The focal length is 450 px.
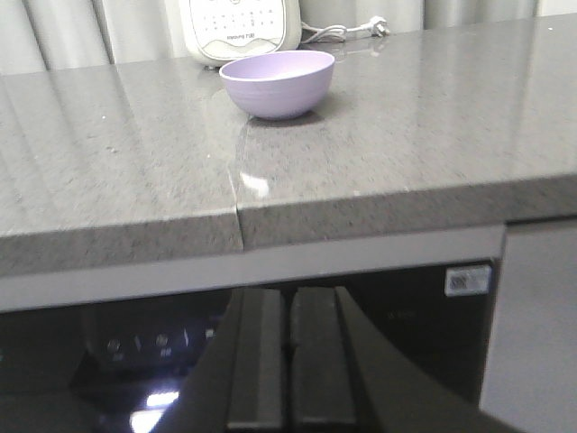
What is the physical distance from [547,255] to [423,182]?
0.469 feet

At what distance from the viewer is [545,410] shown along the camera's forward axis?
49.9 cm

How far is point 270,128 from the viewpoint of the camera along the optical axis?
0.50 m

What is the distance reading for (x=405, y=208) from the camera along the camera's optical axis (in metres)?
0.36

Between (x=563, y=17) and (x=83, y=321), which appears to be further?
(x=563, y=17)

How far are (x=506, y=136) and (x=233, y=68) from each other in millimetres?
319

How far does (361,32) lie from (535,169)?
623 mm

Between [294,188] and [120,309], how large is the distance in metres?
0.20

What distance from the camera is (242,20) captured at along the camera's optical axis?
0.71 m

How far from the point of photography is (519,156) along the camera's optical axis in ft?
1.25

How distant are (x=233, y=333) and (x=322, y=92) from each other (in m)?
0.44

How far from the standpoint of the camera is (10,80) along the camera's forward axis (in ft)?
2.90

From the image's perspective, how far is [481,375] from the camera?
46.9 cm

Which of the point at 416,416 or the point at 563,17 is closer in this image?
the point at 416,416

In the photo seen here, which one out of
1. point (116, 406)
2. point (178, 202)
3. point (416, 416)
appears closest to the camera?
point (416, 416)

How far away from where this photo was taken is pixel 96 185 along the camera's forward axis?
1.367ft

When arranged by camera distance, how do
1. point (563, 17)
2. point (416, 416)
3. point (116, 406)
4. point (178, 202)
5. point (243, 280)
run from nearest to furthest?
point (416, 416), point (178, 202), point (243, 280), point (116, 406), point (563, 17)

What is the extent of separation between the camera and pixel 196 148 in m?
0.47

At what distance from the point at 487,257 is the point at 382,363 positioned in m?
0.36

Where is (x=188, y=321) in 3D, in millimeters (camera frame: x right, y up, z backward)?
(-97, -115, -428)

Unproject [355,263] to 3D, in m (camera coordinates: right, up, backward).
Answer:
(0.059, -0.055, -0.397)

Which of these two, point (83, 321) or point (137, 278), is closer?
point (137, 278)

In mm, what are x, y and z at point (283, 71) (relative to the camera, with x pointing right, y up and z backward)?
(-8, 168, -576)
